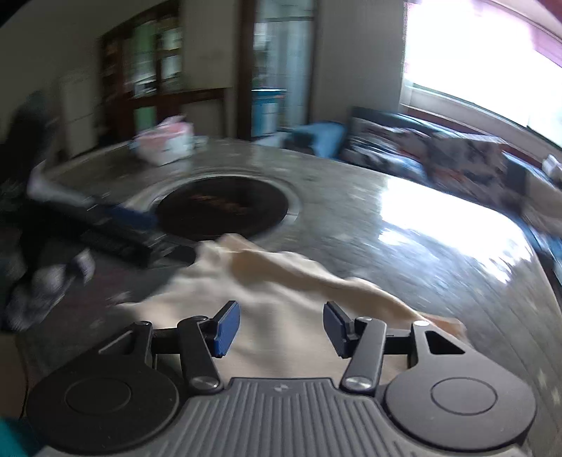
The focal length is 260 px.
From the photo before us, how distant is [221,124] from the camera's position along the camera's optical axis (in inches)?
97.71

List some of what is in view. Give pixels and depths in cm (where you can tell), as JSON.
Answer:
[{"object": "tissue pack", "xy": [165, 144], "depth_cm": 53.1}, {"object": "grey cloth", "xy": [46, 281]}]

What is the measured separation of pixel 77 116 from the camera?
269.0 centimetres

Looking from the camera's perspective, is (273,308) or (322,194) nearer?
(273,308)

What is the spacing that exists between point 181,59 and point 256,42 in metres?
0.926

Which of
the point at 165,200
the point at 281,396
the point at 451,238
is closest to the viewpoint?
the point at 281,396

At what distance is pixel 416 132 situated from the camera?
61.85 inches

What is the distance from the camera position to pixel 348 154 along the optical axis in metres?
1.628

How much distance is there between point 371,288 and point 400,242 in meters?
0.142

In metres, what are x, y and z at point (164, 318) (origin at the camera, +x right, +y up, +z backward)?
(-0.094, -0.060, -0.191)

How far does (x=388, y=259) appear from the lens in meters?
0.294

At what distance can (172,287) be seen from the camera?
0.228 meters

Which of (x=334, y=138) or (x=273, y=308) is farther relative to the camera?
(x=334, y=138)

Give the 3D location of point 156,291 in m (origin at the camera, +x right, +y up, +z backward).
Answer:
(-0.120, -0.046, -0.229)

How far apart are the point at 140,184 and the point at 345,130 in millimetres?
1719

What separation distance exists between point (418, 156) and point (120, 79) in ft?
13.694

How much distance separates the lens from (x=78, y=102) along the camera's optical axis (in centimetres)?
257.9

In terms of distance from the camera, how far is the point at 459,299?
0.241 meters
